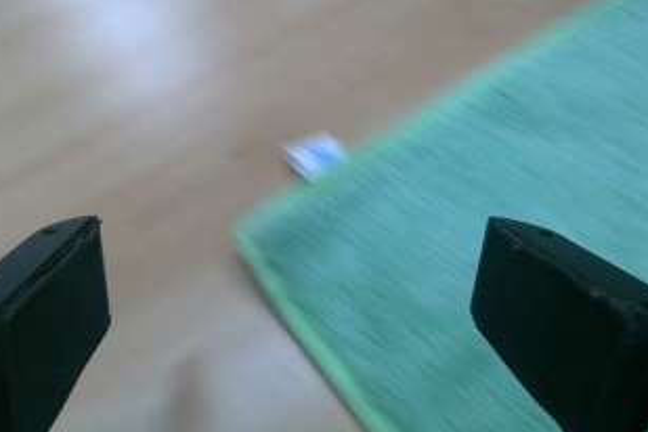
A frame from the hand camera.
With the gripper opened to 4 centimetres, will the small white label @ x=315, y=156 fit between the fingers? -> yes
